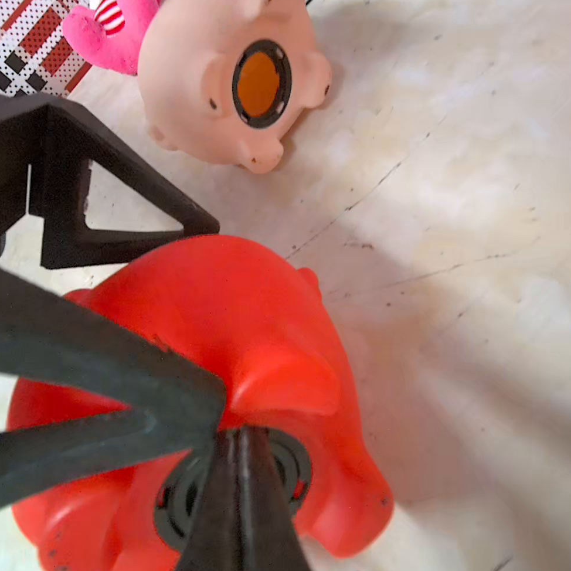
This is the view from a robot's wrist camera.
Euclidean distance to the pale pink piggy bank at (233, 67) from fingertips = 17.4 centimeters.
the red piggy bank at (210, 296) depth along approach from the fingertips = 3.0 centimeters.
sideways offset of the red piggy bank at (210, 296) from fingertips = Left: 0.8 centimeters.
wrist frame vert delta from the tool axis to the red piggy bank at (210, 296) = Up: 2.5 centimeters.
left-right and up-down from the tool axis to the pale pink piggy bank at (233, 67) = Left: 0.2 centimeters, up: 7.1 centimeters.
